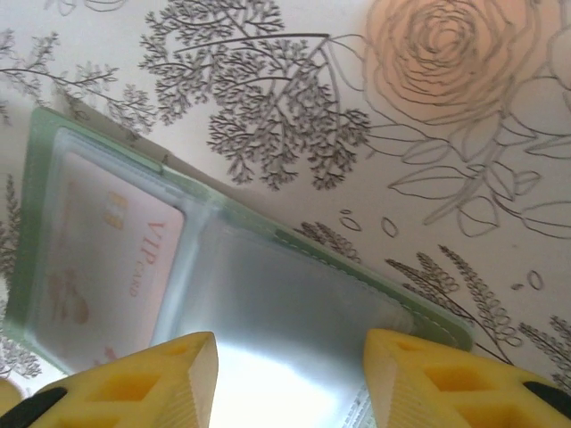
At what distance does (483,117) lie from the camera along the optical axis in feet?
0.259

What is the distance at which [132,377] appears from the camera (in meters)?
0.070

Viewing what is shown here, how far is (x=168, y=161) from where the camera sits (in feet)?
0.381

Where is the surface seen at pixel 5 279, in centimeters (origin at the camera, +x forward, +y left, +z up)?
(16.4, 13.4, -3.1)

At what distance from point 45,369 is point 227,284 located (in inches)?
4.85

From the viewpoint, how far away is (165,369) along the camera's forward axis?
0.070m

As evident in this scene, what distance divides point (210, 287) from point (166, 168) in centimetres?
4.1

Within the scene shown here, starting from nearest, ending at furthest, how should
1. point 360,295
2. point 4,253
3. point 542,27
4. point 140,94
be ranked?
point 542,27 → point 360,295 → point 140,94 → point 4,253

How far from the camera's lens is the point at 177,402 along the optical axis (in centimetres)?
6.3

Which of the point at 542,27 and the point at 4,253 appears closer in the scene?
the point at 542,27

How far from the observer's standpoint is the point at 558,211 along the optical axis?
7.6 centimetres

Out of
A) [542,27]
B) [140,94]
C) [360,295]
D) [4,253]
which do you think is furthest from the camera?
[4,253]

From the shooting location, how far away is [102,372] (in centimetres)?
6.9

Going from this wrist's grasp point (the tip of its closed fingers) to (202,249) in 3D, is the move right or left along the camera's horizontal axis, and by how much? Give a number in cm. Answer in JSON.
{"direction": "left", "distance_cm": 2.8}

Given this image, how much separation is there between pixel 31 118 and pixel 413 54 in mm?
132

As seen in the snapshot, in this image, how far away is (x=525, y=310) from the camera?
0.081 m

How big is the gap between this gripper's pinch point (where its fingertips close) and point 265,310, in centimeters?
1.6

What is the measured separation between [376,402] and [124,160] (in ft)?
0.336

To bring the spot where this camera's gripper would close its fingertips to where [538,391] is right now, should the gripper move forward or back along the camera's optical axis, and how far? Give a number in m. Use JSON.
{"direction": "back", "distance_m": 0.033}

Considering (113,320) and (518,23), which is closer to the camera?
(518,23)

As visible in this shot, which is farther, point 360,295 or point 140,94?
point 140,94

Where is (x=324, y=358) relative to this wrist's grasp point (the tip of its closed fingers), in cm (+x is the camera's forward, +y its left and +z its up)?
(0.9, -0.9, -0.7)

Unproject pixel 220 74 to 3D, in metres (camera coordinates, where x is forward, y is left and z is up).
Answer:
(0.104, 0.020, 0.042)

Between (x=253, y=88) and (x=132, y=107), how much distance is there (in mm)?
47

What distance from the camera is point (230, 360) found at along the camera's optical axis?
11.2 cm

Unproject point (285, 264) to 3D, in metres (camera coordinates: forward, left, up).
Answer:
(0.101, 0.001, -0.015)

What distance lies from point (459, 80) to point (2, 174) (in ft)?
0.601
